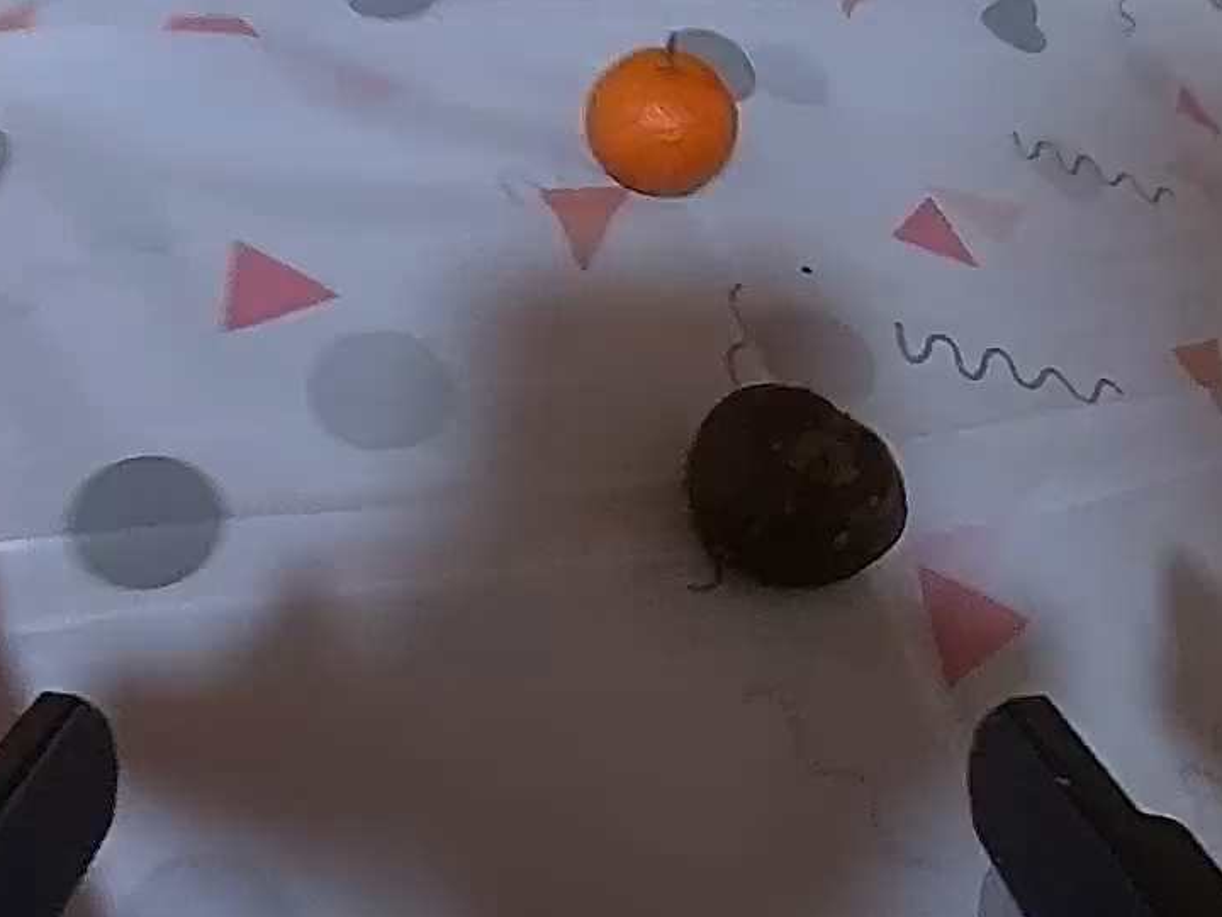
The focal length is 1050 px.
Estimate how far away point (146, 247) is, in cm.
23.0
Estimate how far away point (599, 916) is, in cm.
15.7
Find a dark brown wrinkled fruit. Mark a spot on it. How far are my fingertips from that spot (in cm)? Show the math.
Where the fingertips would meet: at (540, 663), depth ≈ 13.1 cm
Dark brown wrinkled fruit: at (791, 495), depth ≈ 19.3 cm
Ahead = object depth − fingertip depth = 19.3 − 13.1 = 6.2 cm
Right of the fingertips ≈ 4.7 cm
Down from the fingertips ≈ -1.5 cm
Total distance = √(ahead² + right² + down²) = √(6.2² + 4.7² + (-1.5)²) = 7.9 cm
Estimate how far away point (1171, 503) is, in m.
0.233
